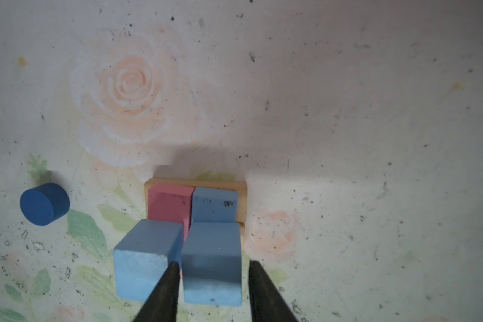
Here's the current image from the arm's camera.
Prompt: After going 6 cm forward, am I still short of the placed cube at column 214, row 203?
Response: no

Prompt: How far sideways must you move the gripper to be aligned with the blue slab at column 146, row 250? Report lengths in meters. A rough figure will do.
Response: 0.03 m left or so.

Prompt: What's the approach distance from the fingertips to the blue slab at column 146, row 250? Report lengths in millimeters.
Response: 6 mm or so.

